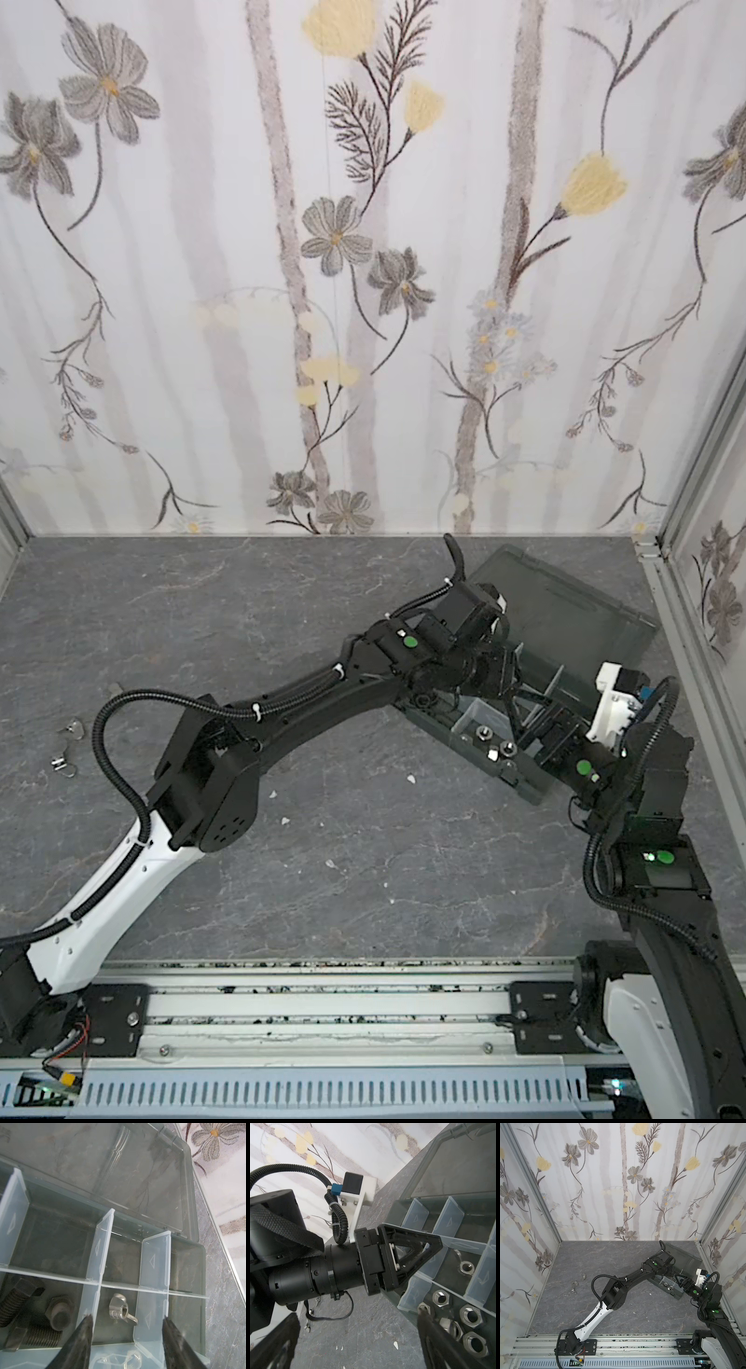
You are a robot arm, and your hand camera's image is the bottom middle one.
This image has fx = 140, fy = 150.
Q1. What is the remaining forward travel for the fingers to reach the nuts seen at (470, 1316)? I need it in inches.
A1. Approximately 2.3 inches.

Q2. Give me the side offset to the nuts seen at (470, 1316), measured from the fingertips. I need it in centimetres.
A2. 15.2 centimetres right.

